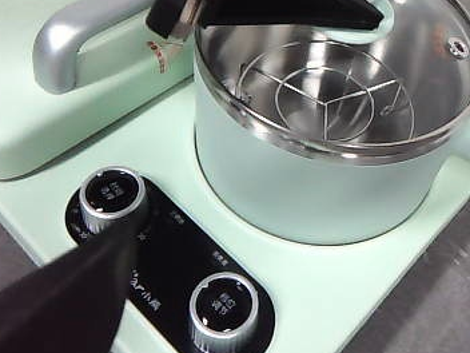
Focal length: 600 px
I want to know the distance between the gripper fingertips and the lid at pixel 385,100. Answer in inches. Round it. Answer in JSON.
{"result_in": 9}
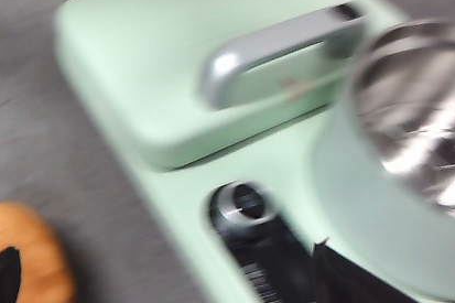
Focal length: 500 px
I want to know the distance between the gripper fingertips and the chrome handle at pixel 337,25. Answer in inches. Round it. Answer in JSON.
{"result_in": 10}
